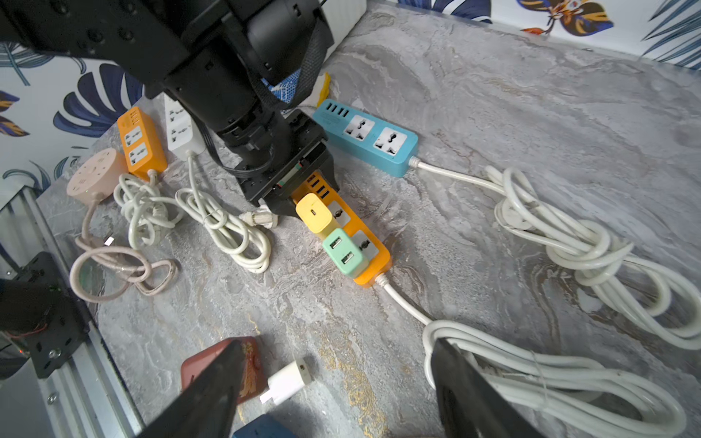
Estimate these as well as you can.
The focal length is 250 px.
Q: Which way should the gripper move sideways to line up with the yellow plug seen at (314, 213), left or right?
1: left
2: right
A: 1: left
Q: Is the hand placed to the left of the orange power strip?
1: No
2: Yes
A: 2: Yes
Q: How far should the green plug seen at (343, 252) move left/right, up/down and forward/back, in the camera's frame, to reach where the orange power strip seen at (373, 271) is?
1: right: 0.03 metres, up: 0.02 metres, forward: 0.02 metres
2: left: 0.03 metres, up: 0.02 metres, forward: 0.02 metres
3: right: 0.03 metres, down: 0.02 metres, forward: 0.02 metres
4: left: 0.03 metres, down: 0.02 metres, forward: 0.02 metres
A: 3: right: 0.03 metres, down: 0.02 metres, forward: 0.02 metres
